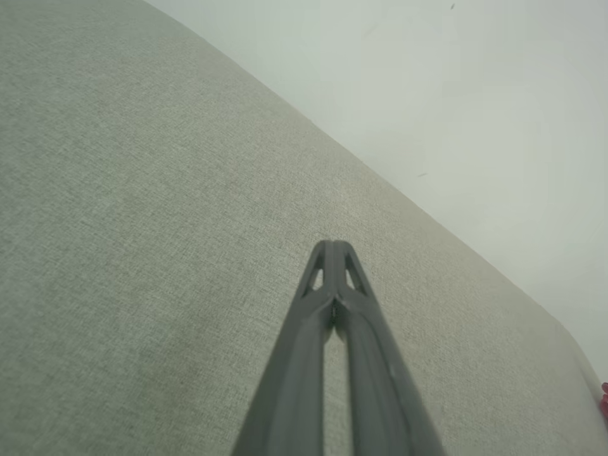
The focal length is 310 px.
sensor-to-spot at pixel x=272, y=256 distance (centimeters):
22
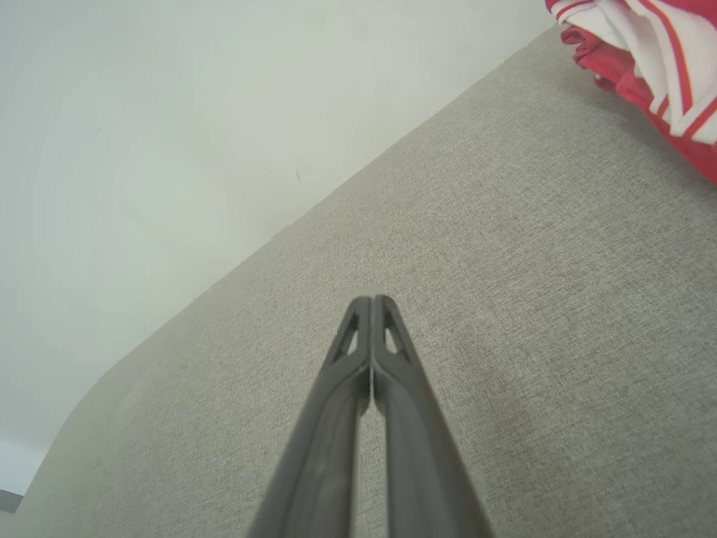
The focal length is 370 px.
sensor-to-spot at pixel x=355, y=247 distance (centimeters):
31
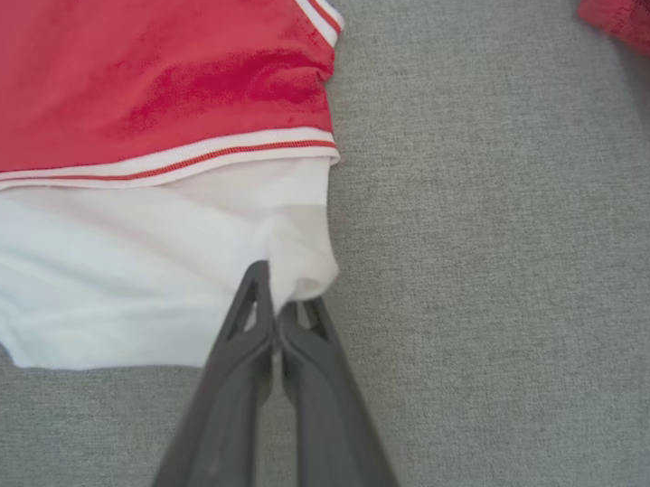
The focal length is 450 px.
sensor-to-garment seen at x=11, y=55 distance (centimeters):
19
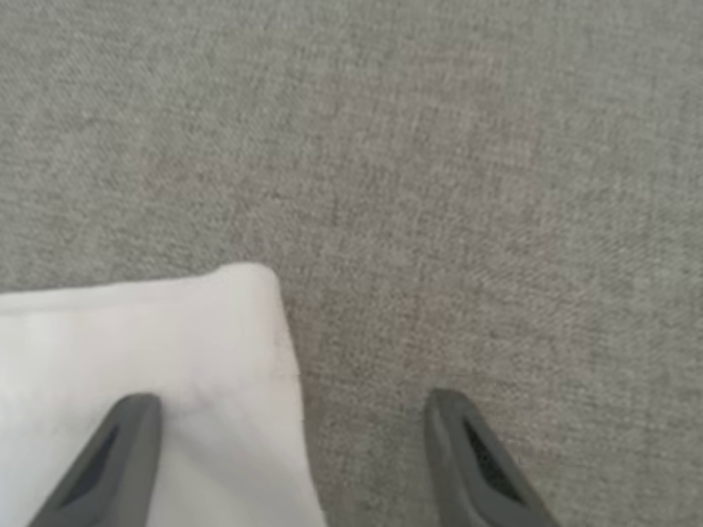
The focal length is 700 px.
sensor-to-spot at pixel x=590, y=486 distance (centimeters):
10
